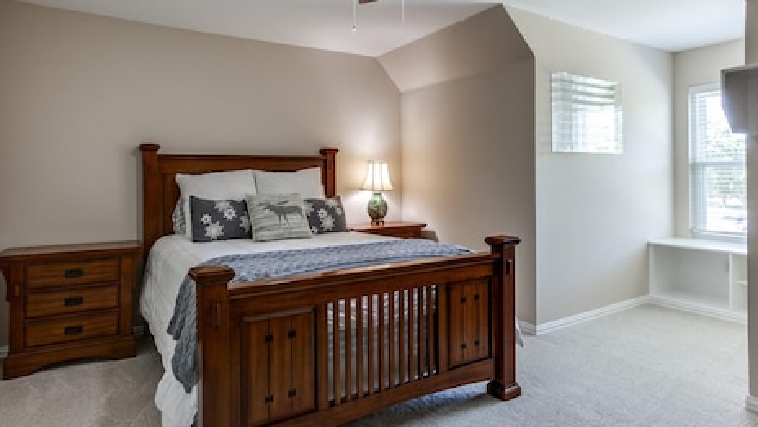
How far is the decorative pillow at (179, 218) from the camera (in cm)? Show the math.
Endpoints: (178, 198), (181, 235)
Actual size ≈ 27.9 cm
Apparent size = √((181 - 178)² + (235 - 198)²) = 37 px
Focal length ≈ 490 px
Distance = focal length × actual size / apparent size = 490 × 27.9 / 37 = 369.5 cm
